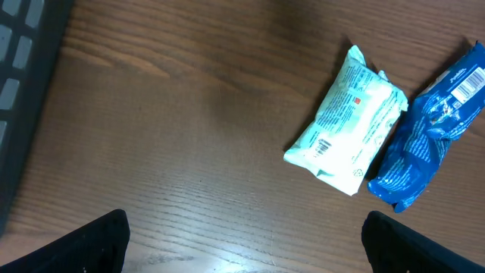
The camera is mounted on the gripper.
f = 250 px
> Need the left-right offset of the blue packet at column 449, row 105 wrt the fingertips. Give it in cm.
About 20 centimetres to the right.
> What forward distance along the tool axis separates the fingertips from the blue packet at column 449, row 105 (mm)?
162 millimetres.
